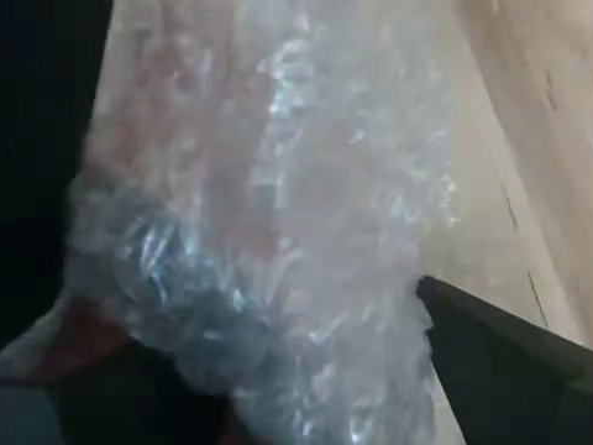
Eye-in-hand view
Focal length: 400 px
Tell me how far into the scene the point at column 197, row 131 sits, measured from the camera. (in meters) Roughly 0.094 m from the viewpoint.
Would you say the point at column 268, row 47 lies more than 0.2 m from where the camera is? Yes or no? No.
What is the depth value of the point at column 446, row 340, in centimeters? It's about 9.0 cm away.
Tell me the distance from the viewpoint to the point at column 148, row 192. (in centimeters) Looks like 8.9 cm.
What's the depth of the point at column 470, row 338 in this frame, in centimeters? Depth: 8.1 cm.
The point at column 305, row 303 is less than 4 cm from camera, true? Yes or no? No.
